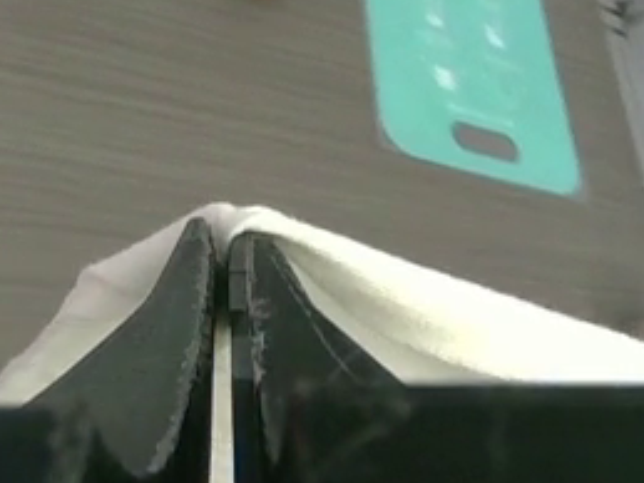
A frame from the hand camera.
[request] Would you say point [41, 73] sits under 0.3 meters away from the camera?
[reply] No
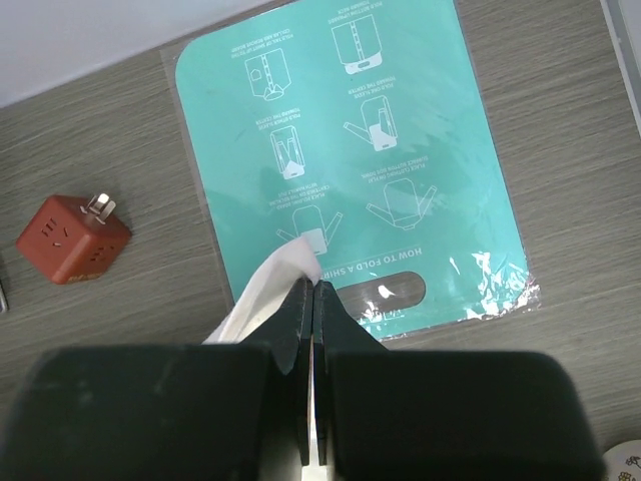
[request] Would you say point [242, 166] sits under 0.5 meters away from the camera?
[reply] Yes
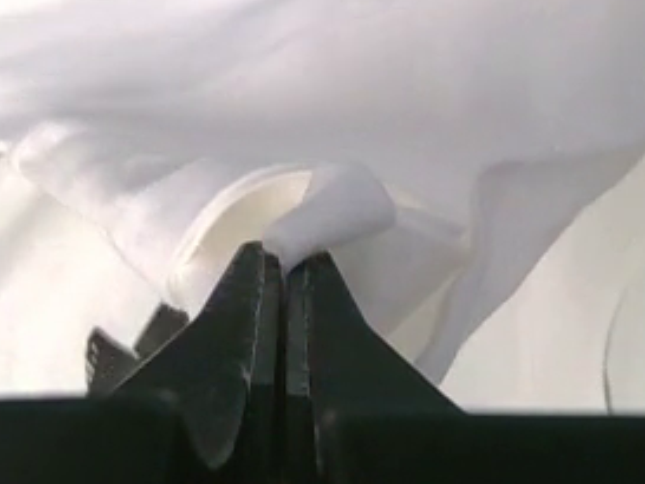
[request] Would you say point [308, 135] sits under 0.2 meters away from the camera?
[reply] No
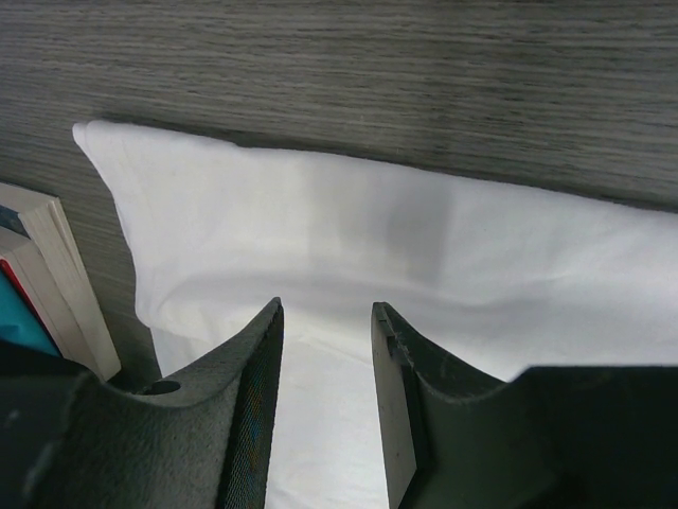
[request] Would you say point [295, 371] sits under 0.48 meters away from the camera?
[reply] Yes
